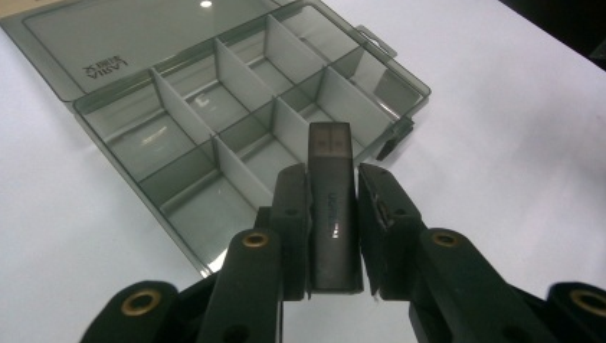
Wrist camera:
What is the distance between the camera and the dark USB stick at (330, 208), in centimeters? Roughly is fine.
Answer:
Roughly 9 centimeters from the viewpoint.
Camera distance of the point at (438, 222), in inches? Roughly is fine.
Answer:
Approximately 9 inches.
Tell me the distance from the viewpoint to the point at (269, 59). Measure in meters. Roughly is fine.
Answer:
The depth is 0.27 meters.
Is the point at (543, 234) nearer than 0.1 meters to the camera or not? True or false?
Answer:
false
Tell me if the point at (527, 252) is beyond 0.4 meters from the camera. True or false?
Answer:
false
